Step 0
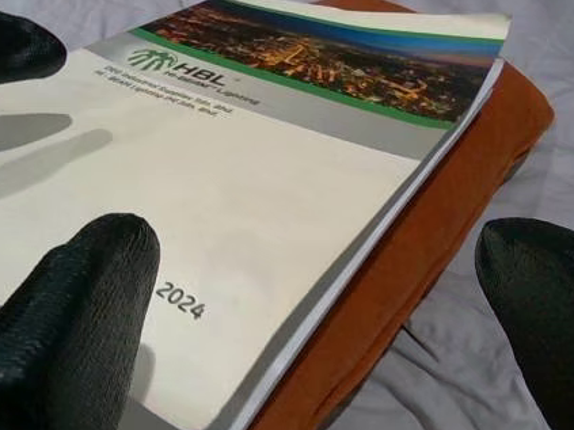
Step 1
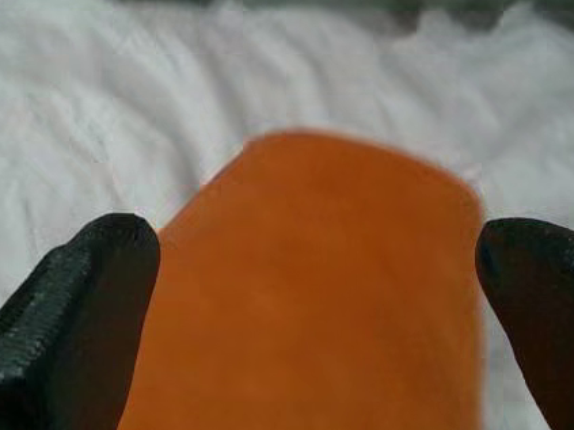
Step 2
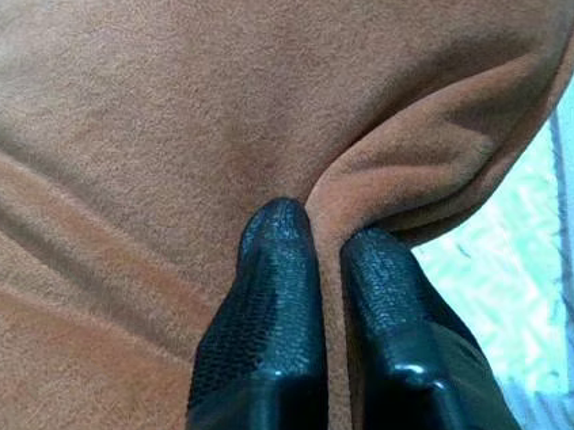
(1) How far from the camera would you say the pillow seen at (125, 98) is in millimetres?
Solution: 108 millimetres.
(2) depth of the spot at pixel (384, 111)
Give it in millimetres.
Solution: 112 millimetres.
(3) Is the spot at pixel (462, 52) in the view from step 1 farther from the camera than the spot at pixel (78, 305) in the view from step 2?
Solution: Yes.
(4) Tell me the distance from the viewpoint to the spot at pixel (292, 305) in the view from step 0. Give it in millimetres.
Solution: 164 millimetres.
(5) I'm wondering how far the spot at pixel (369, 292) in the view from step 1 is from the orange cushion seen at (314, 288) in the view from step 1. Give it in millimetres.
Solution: 31 millimetres.
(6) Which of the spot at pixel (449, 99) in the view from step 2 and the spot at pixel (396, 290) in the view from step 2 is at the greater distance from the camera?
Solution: The spot at pixel (449, 99) in the view from step 2.
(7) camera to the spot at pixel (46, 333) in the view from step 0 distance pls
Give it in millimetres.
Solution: 64 millimetres.
